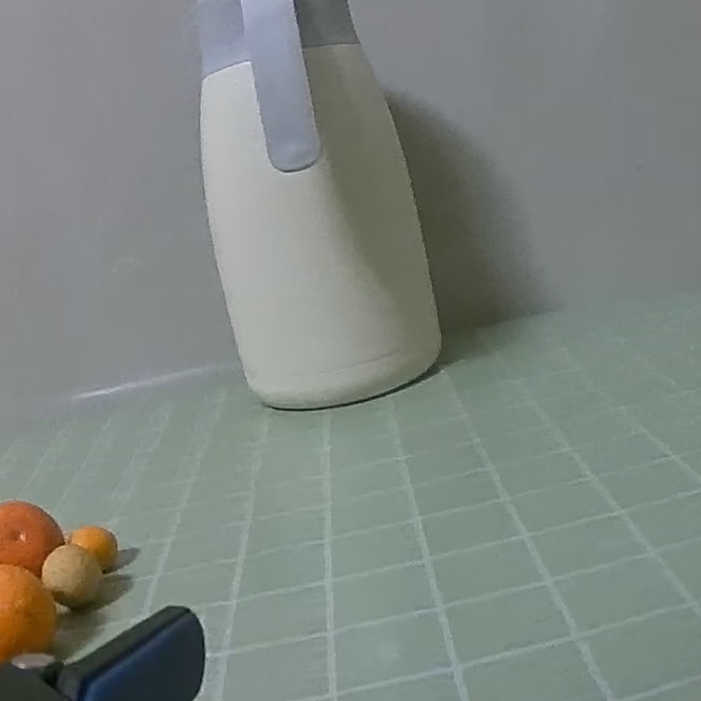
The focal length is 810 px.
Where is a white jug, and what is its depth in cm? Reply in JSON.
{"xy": [310, 203], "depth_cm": 44.3}
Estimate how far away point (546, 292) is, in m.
0.624
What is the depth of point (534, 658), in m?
0.233
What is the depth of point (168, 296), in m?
0.587
